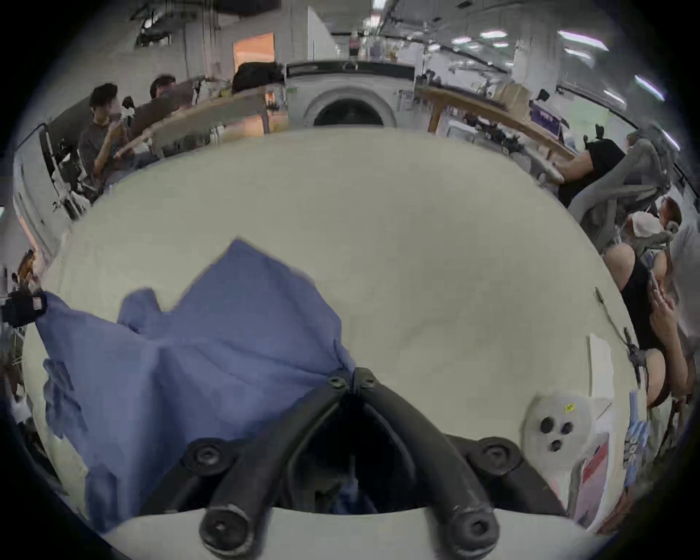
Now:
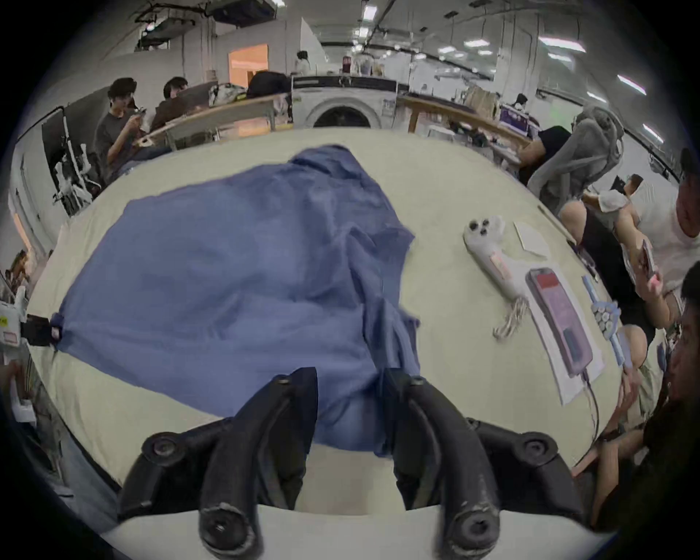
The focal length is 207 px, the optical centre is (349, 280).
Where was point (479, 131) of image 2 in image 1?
[498, 128]
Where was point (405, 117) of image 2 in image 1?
[425, 113]
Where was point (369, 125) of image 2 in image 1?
[381, 122]
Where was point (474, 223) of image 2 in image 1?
[551, 417]
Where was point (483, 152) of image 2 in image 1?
[503, 150]
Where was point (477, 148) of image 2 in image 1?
[496, 146]
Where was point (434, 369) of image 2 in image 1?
out of view
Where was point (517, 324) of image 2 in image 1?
out of view
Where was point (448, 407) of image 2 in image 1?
on the gripper
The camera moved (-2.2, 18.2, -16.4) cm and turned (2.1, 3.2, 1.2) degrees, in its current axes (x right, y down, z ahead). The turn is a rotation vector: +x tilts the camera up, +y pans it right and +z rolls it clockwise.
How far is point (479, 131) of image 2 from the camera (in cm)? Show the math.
Match in image 1: (498, 128)
Lens distortion: too large to triangulate
Depth by eye ≈ 326.7 cm
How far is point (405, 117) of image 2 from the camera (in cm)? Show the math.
Match in image 1: (425, 113)
Lens distortion: too large to triangulate
Depth by eye ≈ 96.6 cm
